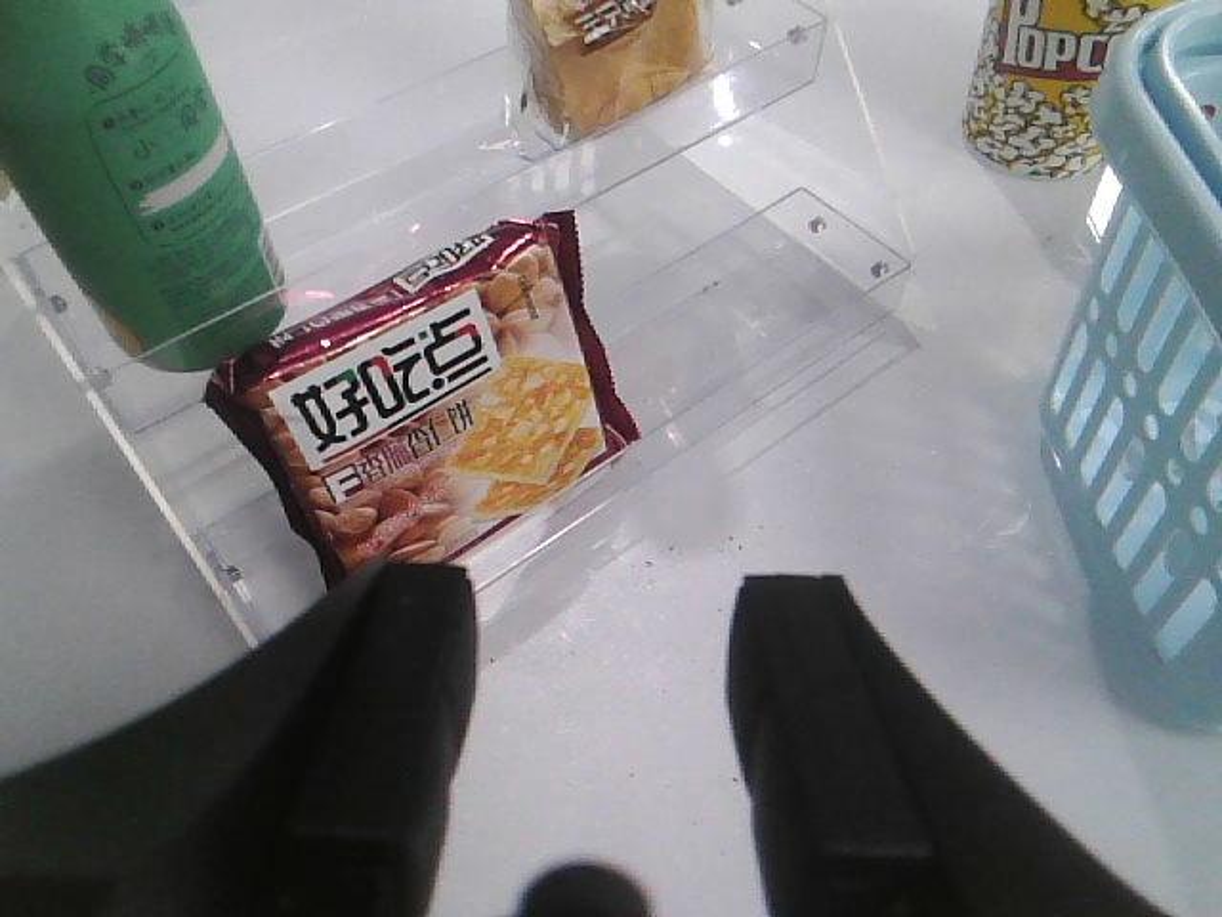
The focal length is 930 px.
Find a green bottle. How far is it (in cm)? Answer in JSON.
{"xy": [134, 172], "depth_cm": 27.5}
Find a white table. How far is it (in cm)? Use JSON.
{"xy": [631, 633], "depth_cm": 38.3}
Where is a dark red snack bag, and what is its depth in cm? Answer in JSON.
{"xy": [424, 423], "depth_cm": 33.9}
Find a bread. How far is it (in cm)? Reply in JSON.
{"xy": [611, 58], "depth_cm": 38.1}
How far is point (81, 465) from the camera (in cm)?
43.9
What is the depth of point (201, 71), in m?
0.28
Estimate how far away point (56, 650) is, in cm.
38.3
